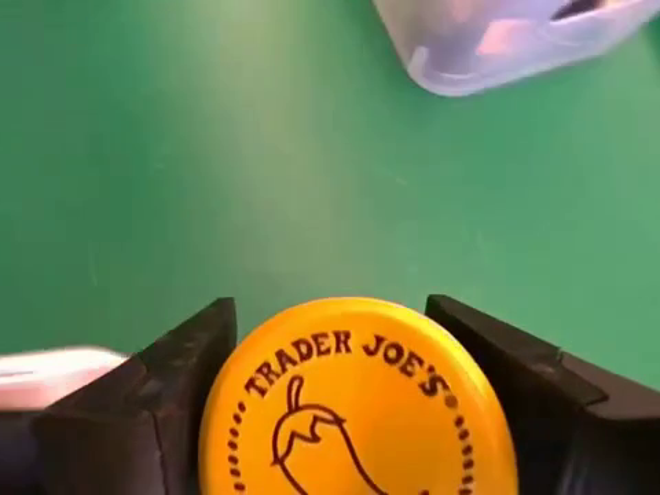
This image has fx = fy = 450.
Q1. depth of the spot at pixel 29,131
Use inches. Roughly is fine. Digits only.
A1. 8

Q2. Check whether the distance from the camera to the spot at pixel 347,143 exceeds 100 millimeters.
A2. Yep

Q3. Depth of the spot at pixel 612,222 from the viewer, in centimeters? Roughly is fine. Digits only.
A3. 23

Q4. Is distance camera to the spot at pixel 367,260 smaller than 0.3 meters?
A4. Yep

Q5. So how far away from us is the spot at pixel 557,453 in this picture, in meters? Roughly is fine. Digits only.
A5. 0.07

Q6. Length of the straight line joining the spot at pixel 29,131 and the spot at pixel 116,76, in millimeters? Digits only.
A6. 51

